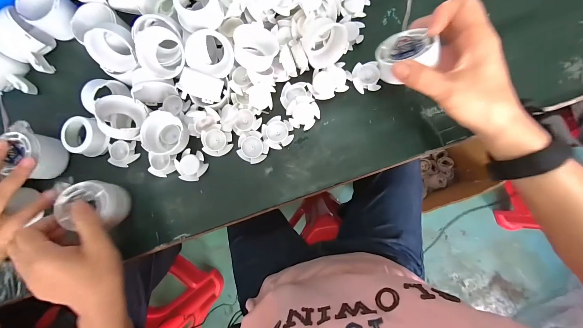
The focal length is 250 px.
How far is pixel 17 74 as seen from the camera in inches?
14.01

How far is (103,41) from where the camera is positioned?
0.317 meters

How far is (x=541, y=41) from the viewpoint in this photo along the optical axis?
33.5 cm

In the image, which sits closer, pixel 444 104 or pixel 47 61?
pixel 444 104

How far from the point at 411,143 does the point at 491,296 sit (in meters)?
1.017

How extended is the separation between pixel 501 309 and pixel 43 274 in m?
1.327

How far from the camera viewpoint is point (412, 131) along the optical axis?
1.066 feet

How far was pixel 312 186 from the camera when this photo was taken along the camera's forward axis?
1.076 ft

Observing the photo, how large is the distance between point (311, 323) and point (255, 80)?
0.268 m

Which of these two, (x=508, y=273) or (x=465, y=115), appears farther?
(x=508, y=273)

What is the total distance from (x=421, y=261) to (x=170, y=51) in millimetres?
562

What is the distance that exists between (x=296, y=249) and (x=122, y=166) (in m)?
0.363

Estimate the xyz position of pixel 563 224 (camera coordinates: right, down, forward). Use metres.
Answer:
(0.264, 0.059, 0.243)

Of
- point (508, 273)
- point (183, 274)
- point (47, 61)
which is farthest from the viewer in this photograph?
point (508, 273)

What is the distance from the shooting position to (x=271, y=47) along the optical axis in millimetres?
316

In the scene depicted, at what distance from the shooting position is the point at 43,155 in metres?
0.325

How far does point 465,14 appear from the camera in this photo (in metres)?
0.216

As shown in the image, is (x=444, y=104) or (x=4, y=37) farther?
(x=4, y=37)

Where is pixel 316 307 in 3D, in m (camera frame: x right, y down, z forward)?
(0.025, 0.144, 0.250)

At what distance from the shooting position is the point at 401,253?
47.3 centimetres

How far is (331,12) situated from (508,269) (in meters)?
1.232

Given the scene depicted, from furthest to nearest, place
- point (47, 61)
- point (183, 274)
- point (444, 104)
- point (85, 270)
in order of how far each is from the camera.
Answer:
point (183, 274) → point (47, 61) → point (85, 270) → point (444, 104)

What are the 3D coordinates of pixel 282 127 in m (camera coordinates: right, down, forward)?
(-0.012, -0.048, 0.330)
